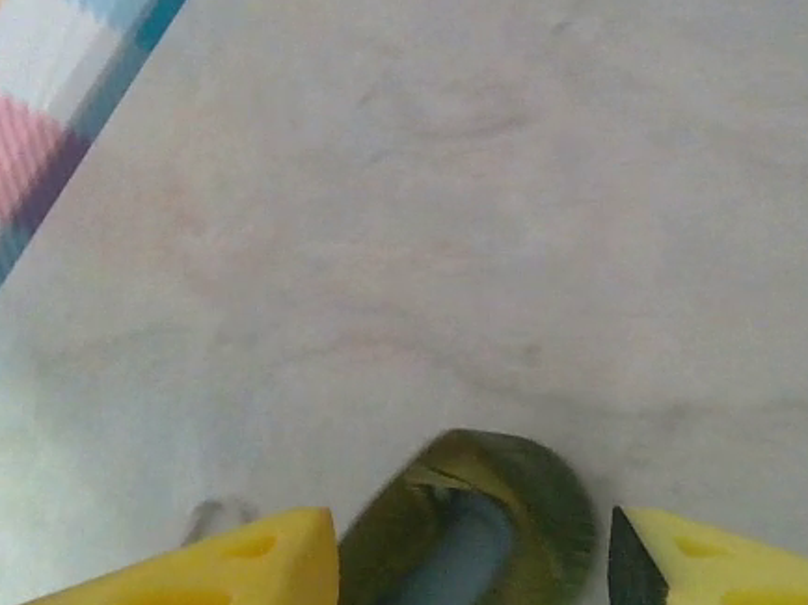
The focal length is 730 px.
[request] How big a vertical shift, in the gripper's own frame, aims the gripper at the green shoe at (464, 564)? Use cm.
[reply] down 13.0
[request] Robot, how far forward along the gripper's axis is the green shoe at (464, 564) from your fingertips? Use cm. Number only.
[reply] 11.4
